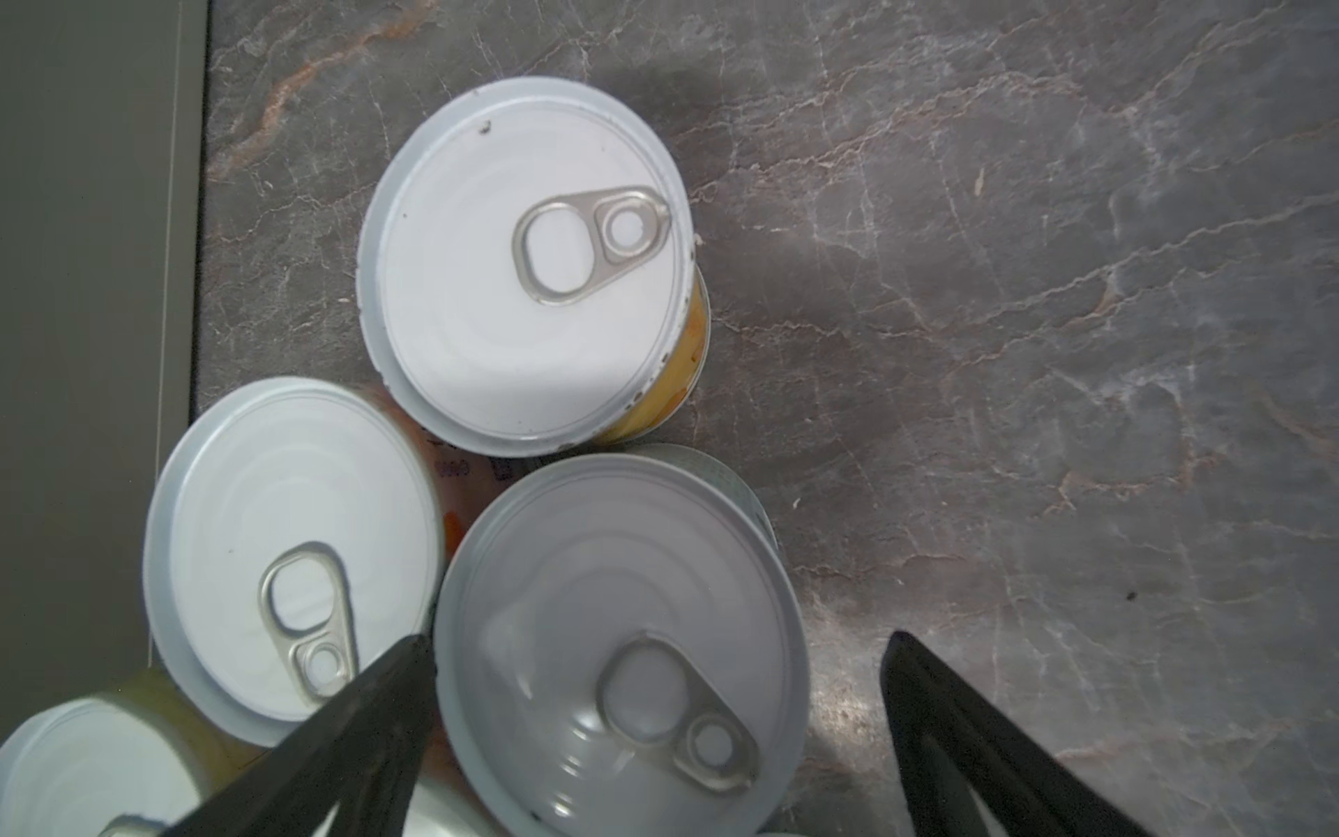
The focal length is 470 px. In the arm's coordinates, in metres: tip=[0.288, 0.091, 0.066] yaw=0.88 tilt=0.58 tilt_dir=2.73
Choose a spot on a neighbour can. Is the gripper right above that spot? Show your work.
Neighbour can: at (290, 508)
Where the gripper would land: (653, 667)
Error right in the image ~ -0.083 m
Error up in the image ~ 0.028 m
Image right, in the arm's axes = (cos(yaw), sin(yaw)) = (cos(0.88), sin(0.88)) = (0.637, 0.771)
Image up, in the arm's axes = (-sin(yaw), cos(yaw)) = (-0.771, 0.637)
Move = error right * image right + error up * image up = -0.083 * (0.637, 0.771) + 0.028 * (-0.771, 0.637) = (-0.074, -0.046) m
Goal = tip + move = (0.288, 0.091) + (-0.074, -0.046) = (0.214, 0.045) m
Length of the move = sqrt((-0.074)**2 + (-0.046)**2) = 0.087 m
Lined up (within 0.02 m)? 0.087 >= 0.02, so no
